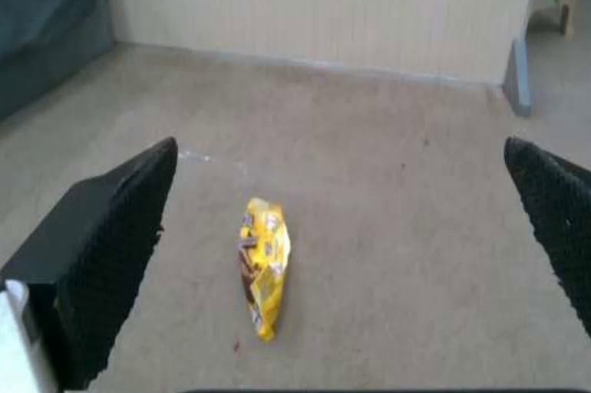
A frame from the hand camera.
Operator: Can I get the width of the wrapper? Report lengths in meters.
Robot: 0.067
